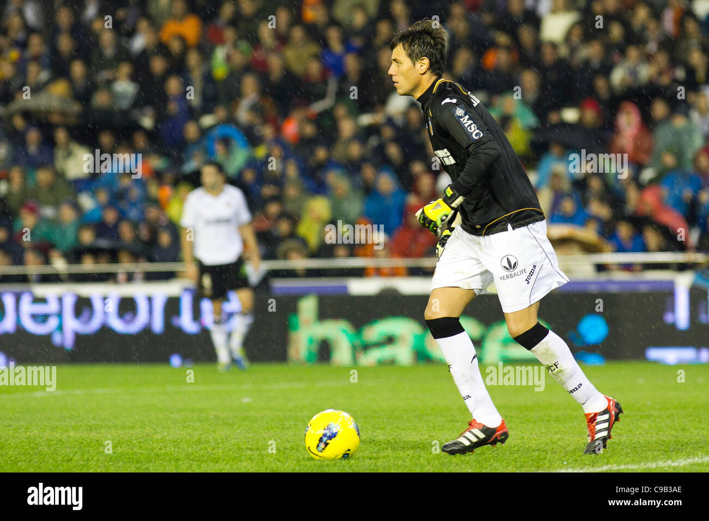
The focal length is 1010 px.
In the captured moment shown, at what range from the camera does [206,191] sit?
1130 centimetres

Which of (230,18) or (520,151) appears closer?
(520,151)

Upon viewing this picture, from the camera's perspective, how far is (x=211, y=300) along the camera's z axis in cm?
1120

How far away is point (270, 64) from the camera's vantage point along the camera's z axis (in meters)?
14.9

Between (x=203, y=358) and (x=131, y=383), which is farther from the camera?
(x=203, y=358)

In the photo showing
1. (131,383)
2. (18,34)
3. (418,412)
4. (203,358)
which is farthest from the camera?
(18,34)

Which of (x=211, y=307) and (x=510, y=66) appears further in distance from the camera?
(x=510, y=66)

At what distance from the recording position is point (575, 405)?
755 cm

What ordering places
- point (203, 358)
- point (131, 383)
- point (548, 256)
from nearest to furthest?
point (548, 256) → point (131, 383) → point (203, 358)

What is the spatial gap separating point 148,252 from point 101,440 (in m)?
7.26

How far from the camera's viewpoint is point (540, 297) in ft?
17.4

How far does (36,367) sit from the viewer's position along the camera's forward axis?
11.3 m

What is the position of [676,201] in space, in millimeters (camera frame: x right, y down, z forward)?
(3939, -724, 12312)

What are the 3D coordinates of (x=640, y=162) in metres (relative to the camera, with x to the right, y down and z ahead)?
(3.71, -1.28, 13.05)

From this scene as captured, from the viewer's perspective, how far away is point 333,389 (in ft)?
29.4

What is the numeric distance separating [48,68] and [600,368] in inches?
386

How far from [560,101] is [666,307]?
4.02 meters

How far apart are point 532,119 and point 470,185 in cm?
861

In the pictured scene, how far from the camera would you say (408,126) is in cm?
1366

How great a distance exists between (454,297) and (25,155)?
34.3ft

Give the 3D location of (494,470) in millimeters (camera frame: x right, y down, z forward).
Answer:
(662, 988, 4742)

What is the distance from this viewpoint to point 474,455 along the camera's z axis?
17.2 feet
